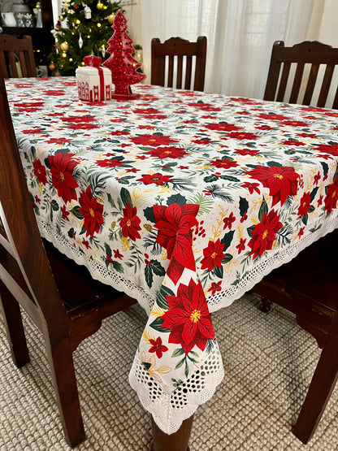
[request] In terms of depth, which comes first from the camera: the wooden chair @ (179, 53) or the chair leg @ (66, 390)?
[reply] chair leg
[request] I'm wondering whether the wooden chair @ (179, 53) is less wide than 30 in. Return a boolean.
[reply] True
